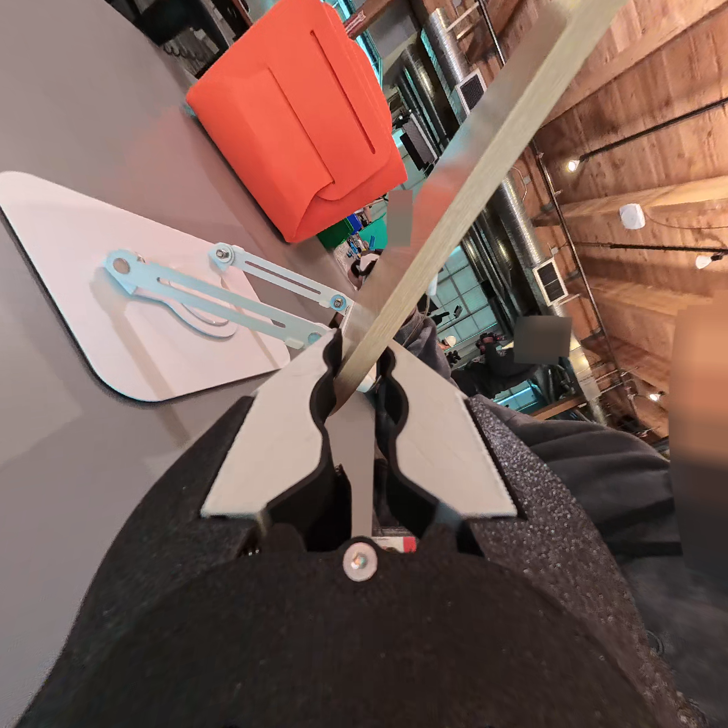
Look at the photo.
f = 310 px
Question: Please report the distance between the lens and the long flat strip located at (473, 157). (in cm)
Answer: 10.0 cm

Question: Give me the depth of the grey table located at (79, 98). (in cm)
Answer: 28.4 cm

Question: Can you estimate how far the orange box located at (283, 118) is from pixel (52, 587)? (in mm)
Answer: 636 mm

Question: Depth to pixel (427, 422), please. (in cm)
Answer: 8.5 cm

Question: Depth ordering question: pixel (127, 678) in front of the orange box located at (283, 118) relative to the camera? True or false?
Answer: True

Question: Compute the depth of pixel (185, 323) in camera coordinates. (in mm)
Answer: 254 mm

